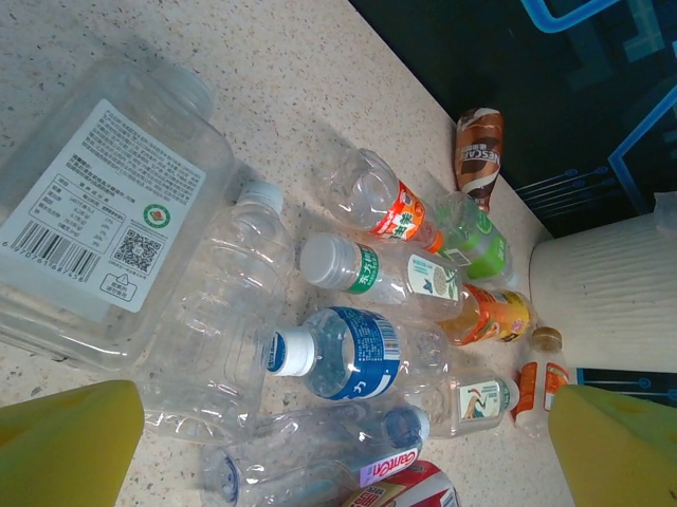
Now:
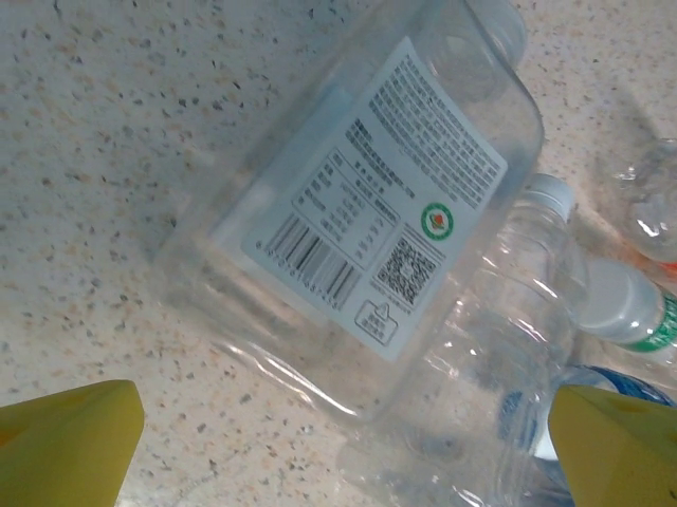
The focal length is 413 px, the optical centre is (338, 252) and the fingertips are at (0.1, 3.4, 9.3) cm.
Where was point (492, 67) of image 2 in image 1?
[182, 113]
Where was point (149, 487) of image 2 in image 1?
out of view
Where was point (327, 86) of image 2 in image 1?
[44, 135]
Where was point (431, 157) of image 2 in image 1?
[143, 175]
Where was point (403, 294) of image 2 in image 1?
[138, 266]
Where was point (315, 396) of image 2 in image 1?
[77, 347]
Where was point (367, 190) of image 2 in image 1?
[94, 200]
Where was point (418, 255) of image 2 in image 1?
[145, 239]
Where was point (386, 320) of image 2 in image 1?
[127, 284]
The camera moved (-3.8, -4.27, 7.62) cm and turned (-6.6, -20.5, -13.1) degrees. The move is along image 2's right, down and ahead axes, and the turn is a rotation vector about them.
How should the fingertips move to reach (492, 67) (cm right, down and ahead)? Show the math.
In image 1: (182, 113)
Lens distortion: small
Without the rotation = (182, 113) rotated by (6.6, 20.5, 13.1) degrees = (372, 51)
Shift in x = 372 - 492 = -120 px
Pixels from centre = 372 - 338 = 34 px
Depth = (focal length × move right - pixels from centre × move ahead) / shift = (413 × (-3.8) - 34 × 7.62) / (-120) = (-1569.4 - 259.08) / (-120) = -1828.48 / (-120) = 15.2 cm
Right of the camera = (x - centre x) × depth / focal length = (492 - 338) × 15.2 / 413 = 5.7 cm
Down from the camera = (y - centre y) × depth / focal length = (67 - 252) × 15.2 / 413 = -6.8 cm
Offset = (right, down, depth) - fingertips = (5.7, -6.8, 15.2) - (0.1, 3.4, 9.3) = (5.6, -10.2, 5.9) cm
Between the fingers? no
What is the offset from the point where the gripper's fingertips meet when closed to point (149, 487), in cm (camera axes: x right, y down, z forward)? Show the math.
In image 1: out of view, so can't triangulate
Depth by eye ≈ 14.6 cm
Right of the camera ≈ -6.8 cm
Down from the camera ≈ 8.4 cm
Offset = (right, down, depth) - fingertips = (-6.8, 8.4, 14.6) - (0.1, 3.4, 9.3) = (-6.9, 5.0, 5.3) cm
Between the fingers? no
